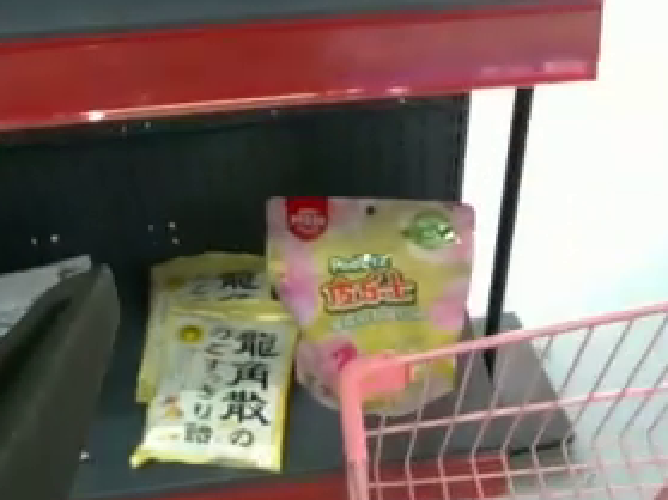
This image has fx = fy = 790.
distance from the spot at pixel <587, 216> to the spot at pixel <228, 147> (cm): 113.8
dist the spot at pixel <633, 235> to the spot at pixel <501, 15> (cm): 139.3
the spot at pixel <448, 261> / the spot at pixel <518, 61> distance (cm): 24.8
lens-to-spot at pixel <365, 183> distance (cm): 86.7
